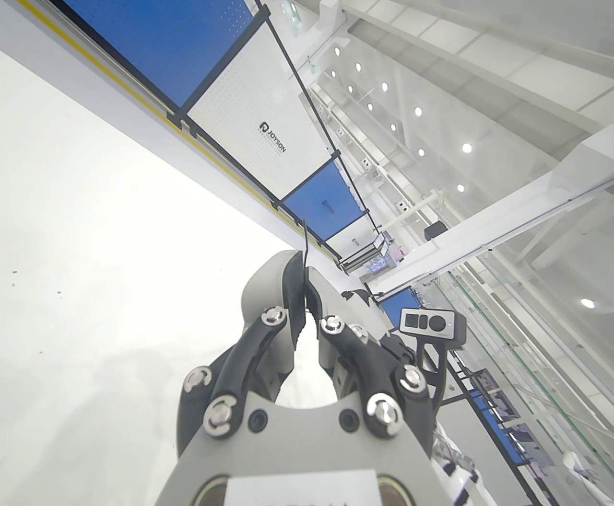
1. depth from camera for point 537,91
In camera coordinates, point 537,91 has a depth of 7.2 feet.
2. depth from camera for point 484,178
In camera coordinates, point 484,178 has a depth of 10.9 feet.
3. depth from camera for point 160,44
In camera coordinates, point 160,44 has a depth of 4.8 feet.
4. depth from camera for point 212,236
In camera coordinates, point 212,236 has a depth of 1.3 feet.
